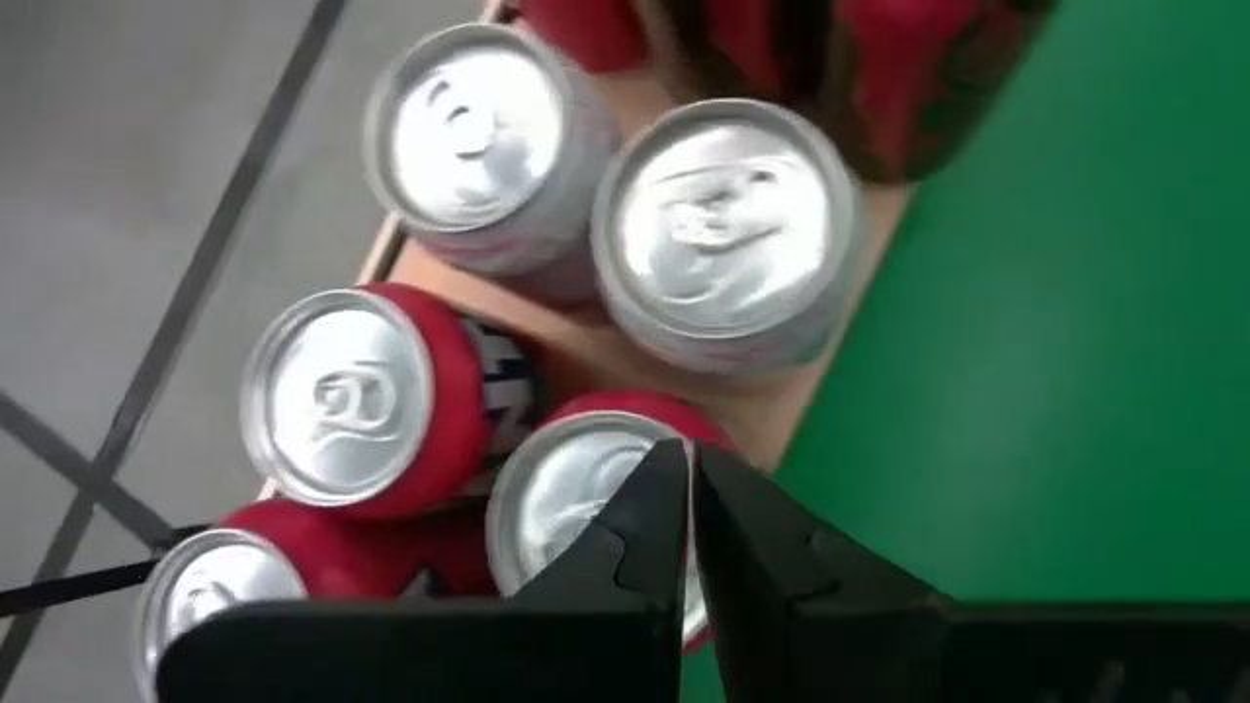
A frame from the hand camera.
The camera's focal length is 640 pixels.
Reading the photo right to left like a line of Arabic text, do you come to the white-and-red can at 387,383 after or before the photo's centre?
after
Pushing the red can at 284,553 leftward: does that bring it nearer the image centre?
no
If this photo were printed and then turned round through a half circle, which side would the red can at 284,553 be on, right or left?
right
